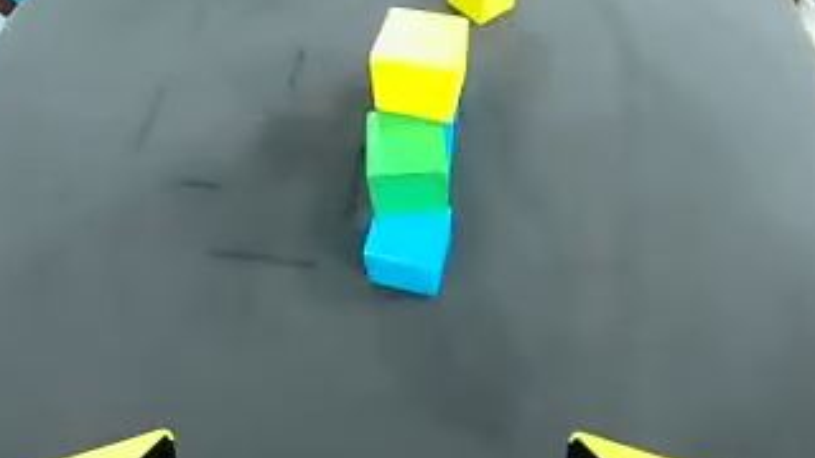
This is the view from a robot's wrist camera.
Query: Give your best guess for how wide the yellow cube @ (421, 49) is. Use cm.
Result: 3.3 centimeters
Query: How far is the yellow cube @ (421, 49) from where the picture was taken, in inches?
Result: 7.0 inches
